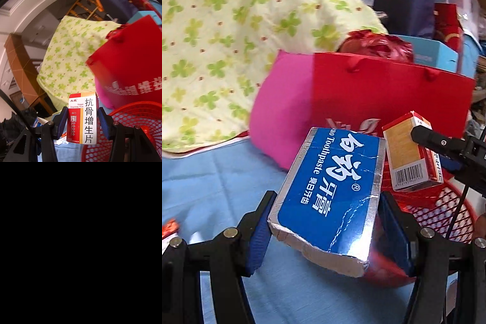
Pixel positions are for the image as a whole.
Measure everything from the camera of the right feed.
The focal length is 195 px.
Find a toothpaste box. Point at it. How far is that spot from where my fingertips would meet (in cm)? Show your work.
Where the fingertips would meet: pixel (326, 195), depth: about 13.1 cm
Toothpaste box: pixel (330, 190), depth: about 10.8 cm
Forward = object depth - fingertip depth = 10.8 - 13.1 = -2.3 cm
Right of the fingertips: about 0.3 cm
Down from the fingertips: about -0.9 cm
Distance = sqrt(forward^2 + right^2 + down^2) = sqrt((-2.3)^2 + 0.3^2 + (-0.9)^2) = 2.5 cm
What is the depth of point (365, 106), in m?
0.353
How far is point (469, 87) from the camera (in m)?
0.285
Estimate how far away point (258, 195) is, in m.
0.455
